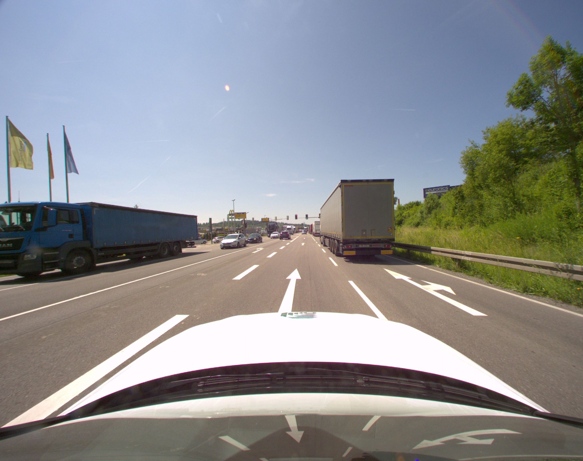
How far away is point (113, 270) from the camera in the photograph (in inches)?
387

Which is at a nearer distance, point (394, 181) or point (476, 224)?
point (394, 181)

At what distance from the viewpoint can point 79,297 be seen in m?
5.32

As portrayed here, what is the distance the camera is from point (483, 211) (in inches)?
918

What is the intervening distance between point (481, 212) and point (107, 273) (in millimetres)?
30170

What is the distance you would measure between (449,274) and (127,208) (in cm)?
1522

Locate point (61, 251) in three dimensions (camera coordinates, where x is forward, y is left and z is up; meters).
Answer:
(8.90, 9.55, -0.90)

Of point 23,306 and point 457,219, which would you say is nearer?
point 23,306

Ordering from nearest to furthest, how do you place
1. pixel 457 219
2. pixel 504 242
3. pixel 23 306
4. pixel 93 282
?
pixel 23 306
pixel 93 282
pixel 504 242
pixel 457 219

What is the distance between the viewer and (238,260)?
11705mm

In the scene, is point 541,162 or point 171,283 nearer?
point 171,283

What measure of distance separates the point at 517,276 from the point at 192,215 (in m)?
19.8

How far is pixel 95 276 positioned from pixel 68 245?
216cm

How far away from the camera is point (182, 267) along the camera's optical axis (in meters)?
9.56

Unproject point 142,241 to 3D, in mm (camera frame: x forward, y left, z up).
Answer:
(12878, 9017, -728)

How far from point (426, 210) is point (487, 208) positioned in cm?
1914

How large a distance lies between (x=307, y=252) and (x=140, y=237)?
10.4m

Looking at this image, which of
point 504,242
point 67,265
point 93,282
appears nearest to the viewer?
point 93,282

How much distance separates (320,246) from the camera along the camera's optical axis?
2137 centimetres

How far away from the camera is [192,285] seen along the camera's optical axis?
619 cm

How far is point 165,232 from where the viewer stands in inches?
590

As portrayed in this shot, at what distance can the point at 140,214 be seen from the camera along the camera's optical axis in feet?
42.2

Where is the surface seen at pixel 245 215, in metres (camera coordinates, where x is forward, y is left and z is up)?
(49.21, 11.29, 3.07)
